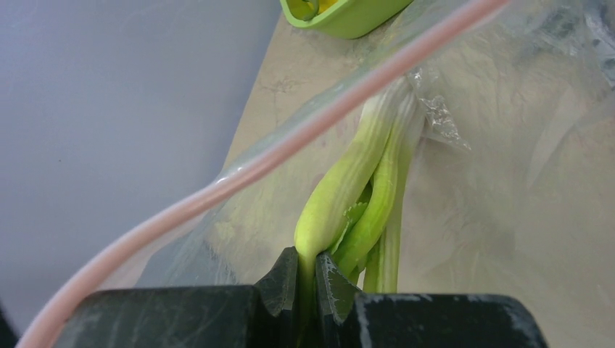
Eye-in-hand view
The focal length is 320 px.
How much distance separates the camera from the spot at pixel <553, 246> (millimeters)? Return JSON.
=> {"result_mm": 225}
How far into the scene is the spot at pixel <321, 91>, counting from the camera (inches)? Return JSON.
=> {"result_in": 16.7}
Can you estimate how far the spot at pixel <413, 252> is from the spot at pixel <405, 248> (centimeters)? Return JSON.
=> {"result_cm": 1.0}
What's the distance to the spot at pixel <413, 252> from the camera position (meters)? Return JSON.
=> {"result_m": 0.295}
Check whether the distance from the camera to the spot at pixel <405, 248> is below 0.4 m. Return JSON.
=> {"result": true}
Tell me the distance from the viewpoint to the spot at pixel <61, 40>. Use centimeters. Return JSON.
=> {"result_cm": 39.8}
